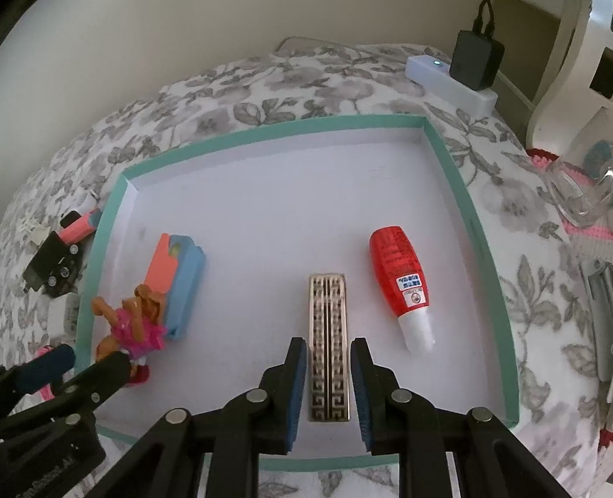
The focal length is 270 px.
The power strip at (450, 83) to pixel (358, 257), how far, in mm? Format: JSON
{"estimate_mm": 243}
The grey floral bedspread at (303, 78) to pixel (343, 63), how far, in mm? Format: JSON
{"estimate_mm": 70}
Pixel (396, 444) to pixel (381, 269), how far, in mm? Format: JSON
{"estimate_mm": 102}
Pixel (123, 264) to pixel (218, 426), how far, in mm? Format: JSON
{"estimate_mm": 199}
